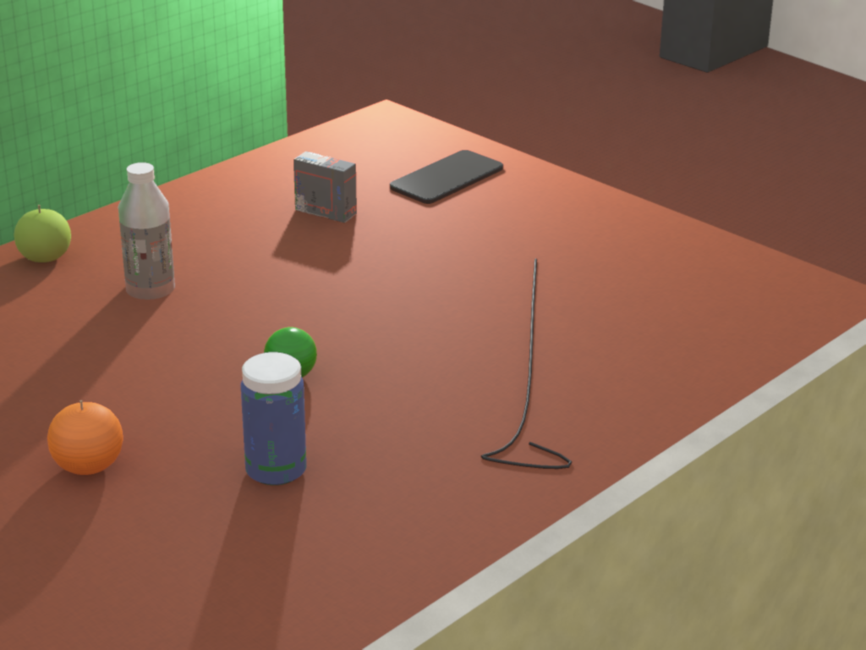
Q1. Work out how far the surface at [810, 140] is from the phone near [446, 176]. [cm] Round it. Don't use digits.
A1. One hundred ninety centimetres.

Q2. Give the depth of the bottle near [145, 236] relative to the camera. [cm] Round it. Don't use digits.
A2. One hundred ninety-three centimetres.

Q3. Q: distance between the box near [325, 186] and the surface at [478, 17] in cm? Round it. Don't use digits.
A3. Two hundred sixty centimetres.

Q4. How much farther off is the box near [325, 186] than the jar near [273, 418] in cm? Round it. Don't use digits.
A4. Fifty-four centimetres.

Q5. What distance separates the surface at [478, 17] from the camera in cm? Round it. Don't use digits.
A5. Four hundred sixty-four centimetres.

